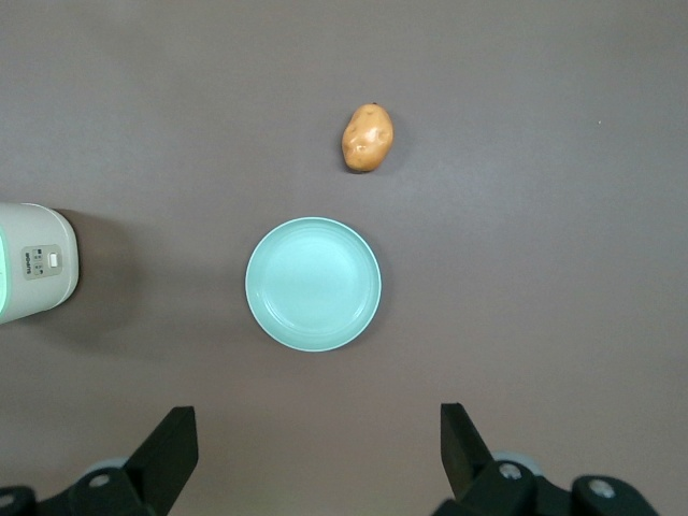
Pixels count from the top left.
the small pale rounded-square panel seen at (42,261) observed depth - 0.541 meters.
the orange potato seen at (368,135) depth from viewpoint - 0.547 meters.
Euclidean the small pale rounded-square panel seen at (42,261)–the orange potato seen at (368,135) - 0.461 meters.
the point at (282,267) camera range - 0.611 meters.
depth to the point at (640,56) - 0.582 meters.
